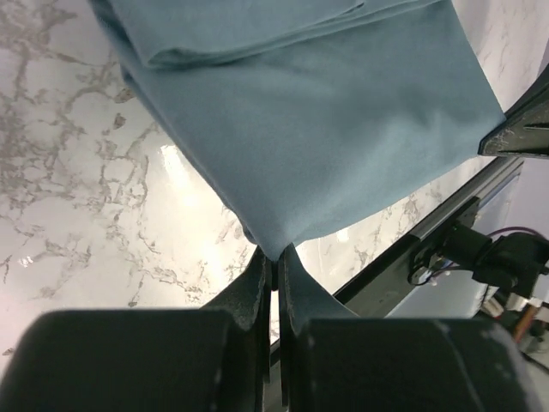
I'd like the distance from the camera to point (504, 271). Report lengths in millimeters. Number only.
=> 467
Farther one, point (527, 124) or point (489, 73)?
=> point (489, 73)
point (346, 97) further from lens than point (379, 264)
Reply YES or NO.
=> NO
Looking at this photo, what's the depth of point (216, 56) in millimeters? Number only.
=> 146
Estimate the camera's range to point (237, 35). Report lengths in millimeters. Number only.
=> 148
